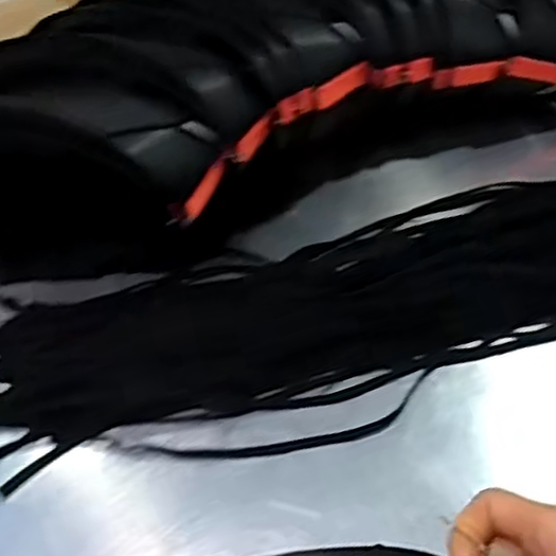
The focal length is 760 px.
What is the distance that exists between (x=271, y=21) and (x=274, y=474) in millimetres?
286

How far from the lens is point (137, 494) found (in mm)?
449

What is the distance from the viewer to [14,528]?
17.56 inches

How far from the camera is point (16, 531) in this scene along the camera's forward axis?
1.461 ft

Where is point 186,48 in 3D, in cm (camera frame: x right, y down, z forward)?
(-5.5, -14.1, 48.1)

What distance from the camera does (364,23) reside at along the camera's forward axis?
52.3 centimetres

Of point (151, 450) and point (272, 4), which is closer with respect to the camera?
point (151, 450)

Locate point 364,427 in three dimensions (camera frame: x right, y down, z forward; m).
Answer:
(0.053, 0.091, 0.459)

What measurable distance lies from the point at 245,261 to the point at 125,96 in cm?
13.1

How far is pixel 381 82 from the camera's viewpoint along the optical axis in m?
0.53

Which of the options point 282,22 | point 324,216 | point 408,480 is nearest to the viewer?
point 408,480

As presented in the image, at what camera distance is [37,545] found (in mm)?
440

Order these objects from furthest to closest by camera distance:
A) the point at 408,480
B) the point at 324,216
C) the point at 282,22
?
1. the point at 324,216
2. the point at 282,22
3. the point at 408,480

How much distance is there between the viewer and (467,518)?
1.074ft

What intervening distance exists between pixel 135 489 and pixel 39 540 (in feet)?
0.19

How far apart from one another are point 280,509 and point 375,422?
3.06 inches

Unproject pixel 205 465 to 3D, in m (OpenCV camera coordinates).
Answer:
(-0.042, 0.112, 0.457)

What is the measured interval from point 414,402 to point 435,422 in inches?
0.69

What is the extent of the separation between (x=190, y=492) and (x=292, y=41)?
11.30 inches

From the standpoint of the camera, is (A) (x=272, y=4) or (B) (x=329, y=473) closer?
(B) (x=329, y=473)

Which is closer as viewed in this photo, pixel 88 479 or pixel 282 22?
pixel 88 479

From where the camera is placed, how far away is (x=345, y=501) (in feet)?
1.42

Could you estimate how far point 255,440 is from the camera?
0.46 metres
